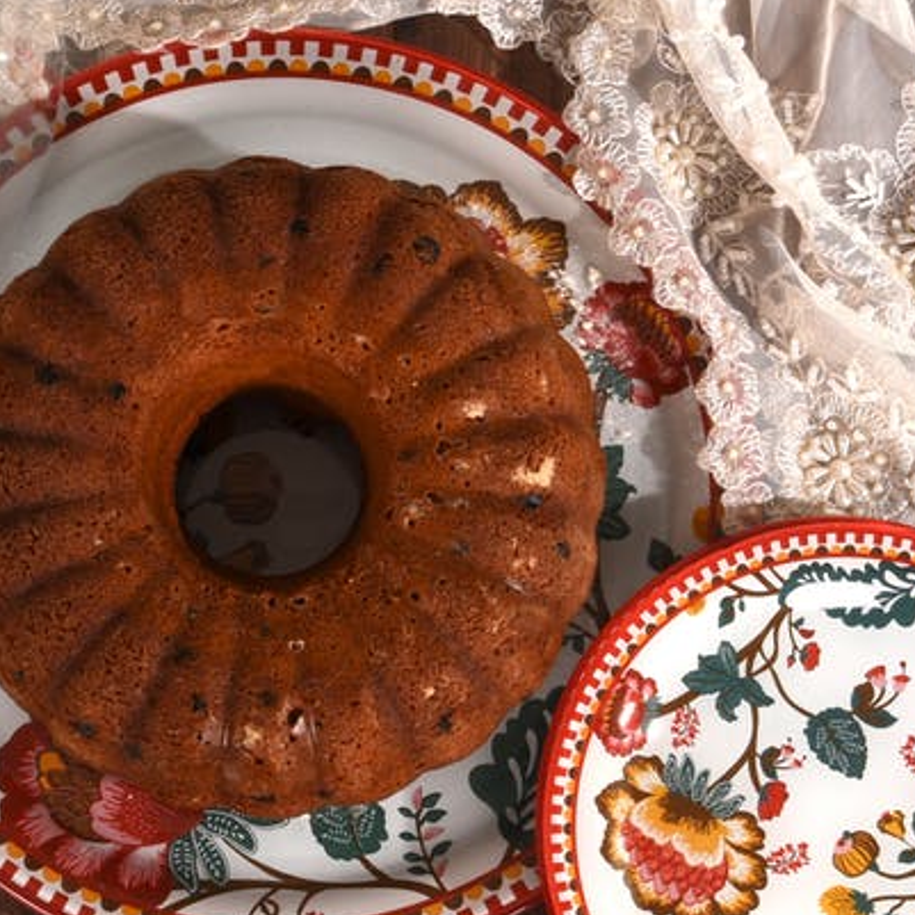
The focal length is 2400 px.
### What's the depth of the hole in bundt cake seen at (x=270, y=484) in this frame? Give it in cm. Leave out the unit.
77.4

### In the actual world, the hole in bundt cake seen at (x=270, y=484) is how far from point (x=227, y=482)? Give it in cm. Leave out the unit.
1.4

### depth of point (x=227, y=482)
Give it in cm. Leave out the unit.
77.4

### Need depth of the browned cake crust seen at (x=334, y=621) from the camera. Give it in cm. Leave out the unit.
71.1

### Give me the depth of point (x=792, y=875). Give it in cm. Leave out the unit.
79.1

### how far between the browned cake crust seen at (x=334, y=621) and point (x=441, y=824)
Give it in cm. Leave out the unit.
11.3

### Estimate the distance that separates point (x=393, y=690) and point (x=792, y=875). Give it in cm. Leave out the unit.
17.3

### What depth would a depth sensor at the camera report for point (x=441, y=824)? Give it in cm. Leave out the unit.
79.0

